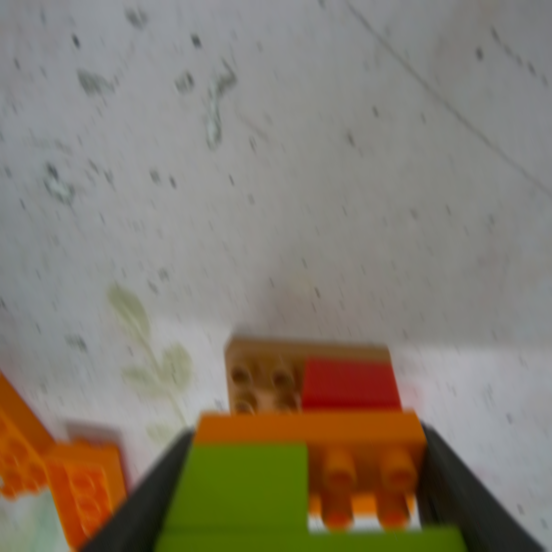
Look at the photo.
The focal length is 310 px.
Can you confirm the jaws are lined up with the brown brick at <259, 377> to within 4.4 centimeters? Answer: Yes
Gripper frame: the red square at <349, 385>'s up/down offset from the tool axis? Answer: Up 0.8 centimeters
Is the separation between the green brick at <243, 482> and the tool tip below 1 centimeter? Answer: No
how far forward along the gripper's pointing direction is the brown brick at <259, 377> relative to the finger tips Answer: 2.7 centimeters
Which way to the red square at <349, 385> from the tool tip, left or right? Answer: Right
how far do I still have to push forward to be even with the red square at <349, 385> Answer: 1.5 centimeters
